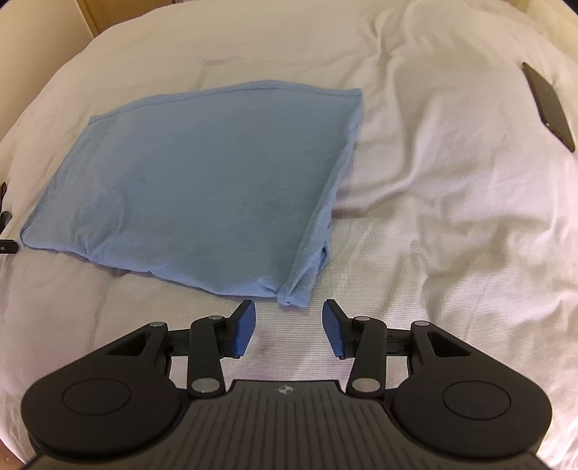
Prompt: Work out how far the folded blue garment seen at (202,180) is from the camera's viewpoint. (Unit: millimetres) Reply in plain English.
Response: The folded blue garment seen at (202,180) appears at a camera distance of 261 mm.

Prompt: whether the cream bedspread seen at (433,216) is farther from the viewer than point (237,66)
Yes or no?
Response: no

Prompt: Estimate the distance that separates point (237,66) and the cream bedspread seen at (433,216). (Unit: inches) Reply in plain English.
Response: Between point (237,66) and the cream bedspread seen at (433,216), the distance is 14.6 in.

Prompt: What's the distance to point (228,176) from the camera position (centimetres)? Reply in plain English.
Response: The depth of point (228,176) is 25.7 cm.

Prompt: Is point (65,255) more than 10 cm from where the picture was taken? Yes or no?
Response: yes

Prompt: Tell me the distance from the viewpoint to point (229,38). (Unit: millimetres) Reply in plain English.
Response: The estimated depth of point (229,38) from the camera is 425 mm.

